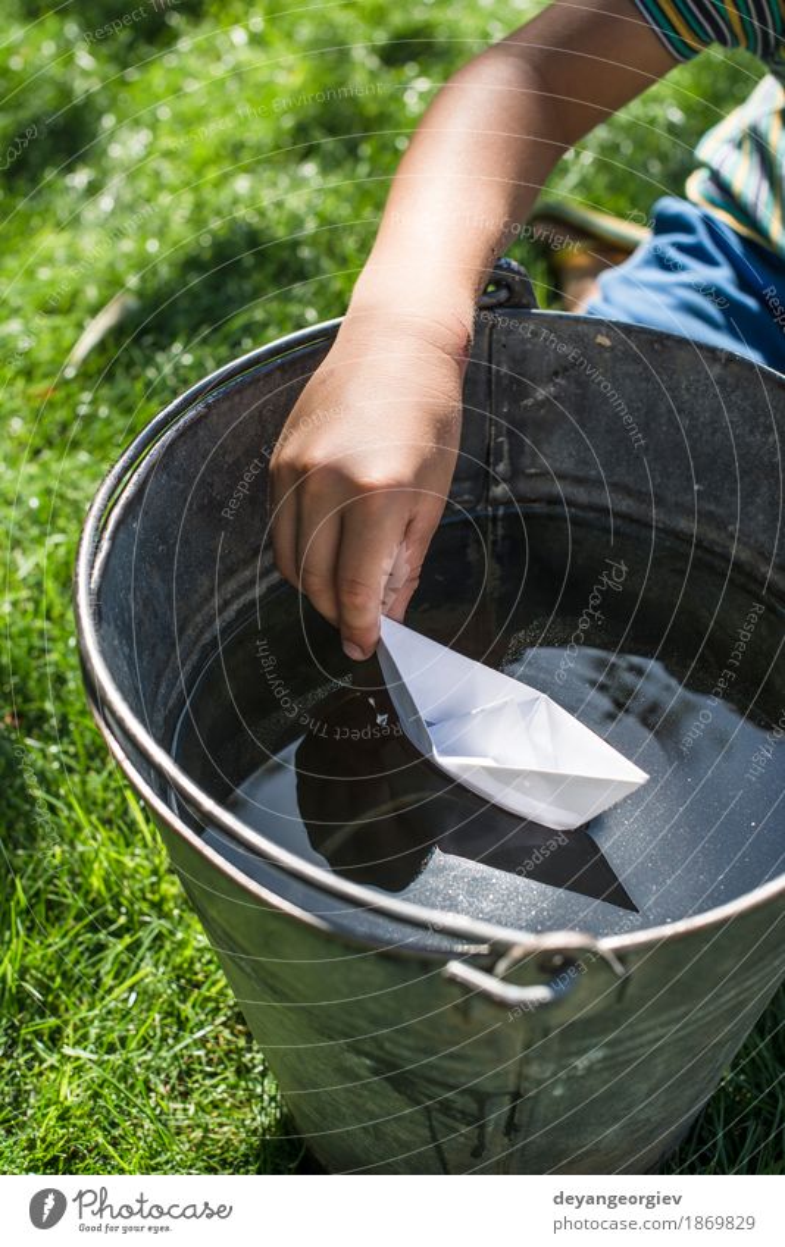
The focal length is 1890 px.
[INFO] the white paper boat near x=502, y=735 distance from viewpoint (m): 0.65
